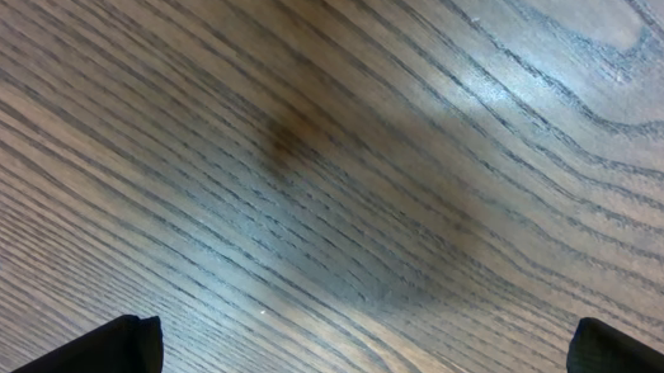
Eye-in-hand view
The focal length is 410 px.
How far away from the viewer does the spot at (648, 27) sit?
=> 4.3 in
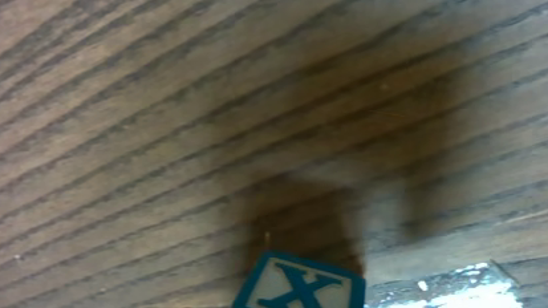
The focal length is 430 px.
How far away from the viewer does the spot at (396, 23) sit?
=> 3.8 in
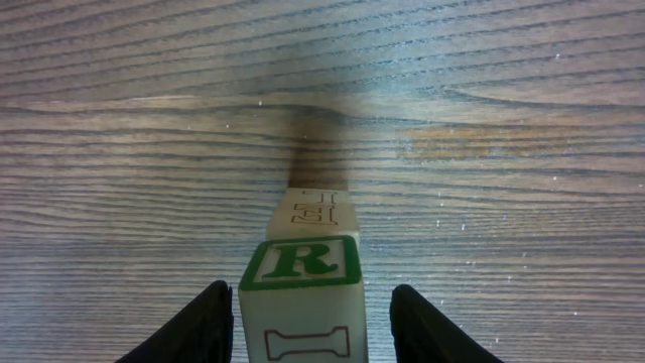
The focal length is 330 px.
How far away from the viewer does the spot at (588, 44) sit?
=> 5.7 in
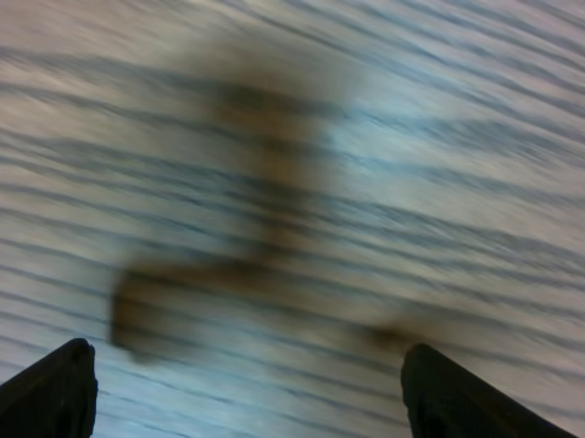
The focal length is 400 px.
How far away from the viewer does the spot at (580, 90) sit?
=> 3.8 in
